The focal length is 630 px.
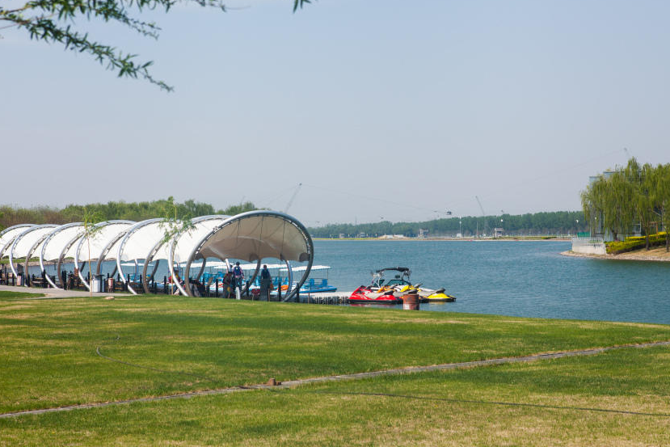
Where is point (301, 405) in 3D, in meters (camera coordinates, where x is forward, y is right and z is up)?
(8.30, -0.43, -2.39)

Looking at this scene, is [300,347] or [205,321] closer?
[300,347]

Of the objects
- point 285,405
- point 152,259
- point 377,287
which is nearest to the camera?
point 285,405

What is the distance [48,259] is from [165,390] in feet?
116

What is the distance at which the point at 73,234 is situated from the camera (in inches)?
1653

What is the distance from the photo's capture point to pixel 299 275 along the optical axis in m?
80.0

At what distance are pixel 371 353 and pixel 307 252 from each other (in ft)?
70.0

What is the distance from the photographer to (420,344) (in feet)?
45.1

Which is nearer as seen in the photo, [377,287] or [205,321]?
[205,321]

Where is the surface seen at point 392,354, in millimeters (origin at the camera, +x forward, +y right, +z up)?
(12549, 1139, -2601)

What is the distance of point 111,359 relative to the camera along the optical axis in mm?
11731

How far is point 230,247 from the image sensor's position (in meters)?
34.7

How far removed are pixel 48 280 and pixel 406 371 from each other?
3340 cm

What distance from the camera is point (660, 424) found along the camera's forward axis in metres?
6.87

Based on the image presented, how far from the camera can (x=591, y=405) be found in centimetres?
785

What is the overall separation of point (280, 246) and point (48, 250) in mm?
17025

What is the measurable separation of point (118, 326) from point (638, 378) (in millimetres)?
12394

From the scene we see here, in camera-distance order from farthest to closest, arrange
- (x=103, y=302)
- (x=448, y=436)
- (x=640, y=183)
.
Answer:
1. (x=640, y=183)
2. (x=103, y=302)
3. (x=448, y=436)

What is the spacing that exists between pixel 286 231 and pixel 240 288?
4.22 metres

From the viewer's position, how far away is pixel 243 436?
6887 mm

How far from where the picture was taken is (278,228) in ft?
105

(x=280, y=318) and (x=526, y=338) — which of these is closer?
(x=526, y=338)

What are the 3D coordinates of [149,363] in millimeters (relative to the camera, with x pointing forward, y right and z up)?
(11435, -3334, -2521)
